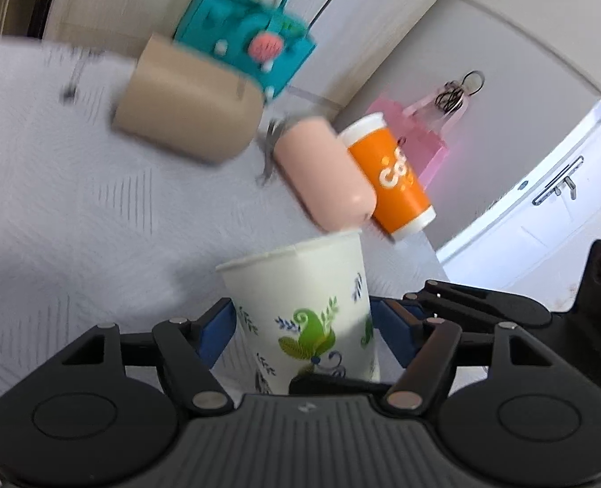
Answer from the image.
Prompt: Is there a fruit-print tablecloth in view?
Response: No

Prompt: Seen from the camera, which is farther off, the tan cylinder or point (x=571, y=209)?
Response: Point (x=571, y=209)

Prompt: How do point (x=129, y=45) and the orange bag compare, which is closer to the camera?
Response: I can't see the orange bag here.

Prompt: At which pixel can you see a pink bag, and how far away, in millimetres?
Response: (x=416, y=130), 883 millimeters

Prompt: Point to the pink bottle, then give the depth in millimetres.
Response: (x=323, y=174), 281 millimeters

